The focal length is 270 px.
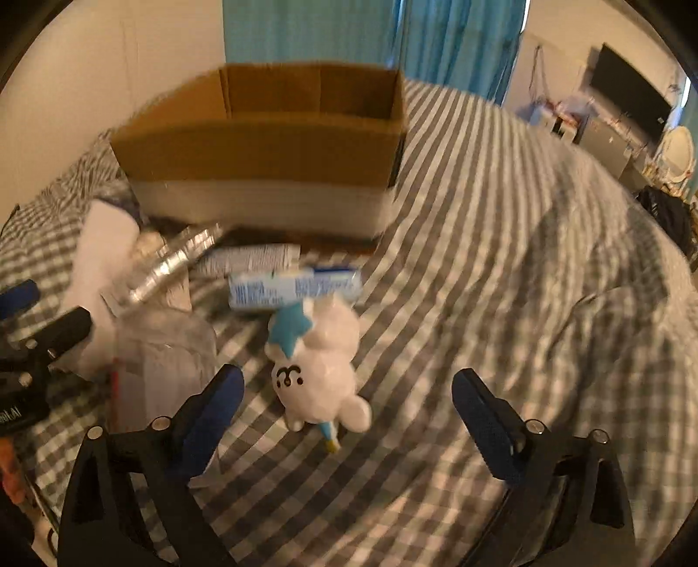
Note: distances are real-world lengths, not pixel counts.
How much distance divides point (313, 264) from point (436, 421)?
0.443ft

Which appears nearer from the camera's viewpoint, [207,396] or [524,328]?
[207,396]

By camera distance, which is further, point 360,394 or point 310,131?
point 360,394

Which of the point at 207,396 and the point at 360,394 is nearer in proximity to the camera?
the point at 207,396

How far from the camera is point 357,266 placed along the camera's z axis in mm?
200

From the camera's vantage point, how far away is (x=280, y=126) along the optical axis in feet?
0.389

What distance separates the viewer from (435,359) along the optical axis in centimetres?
15.6

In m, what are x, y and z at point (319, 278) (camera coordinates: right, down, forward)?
(-0.015, -0.008, 0.141)

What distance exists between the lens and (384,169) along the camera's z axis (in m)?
0.137

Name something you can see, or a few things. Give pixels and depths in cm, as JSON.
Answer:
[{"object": "checked bedspread", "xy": [501, 261], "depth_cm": 20.2}]

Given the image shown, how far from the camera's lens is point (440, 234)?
0.707 ft

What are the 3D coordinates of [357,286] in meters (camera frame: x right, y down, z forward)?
(0.005, -0.004, 0.148)

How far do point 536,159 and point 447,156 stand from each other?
0.544 feet

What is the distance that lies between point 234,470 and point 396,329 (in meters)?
0.129

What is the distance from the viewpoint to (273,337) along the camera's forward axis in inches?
5.13

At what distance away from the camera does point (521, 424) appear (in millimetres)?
64

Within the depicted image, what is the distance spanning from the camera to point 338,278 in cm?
14.5
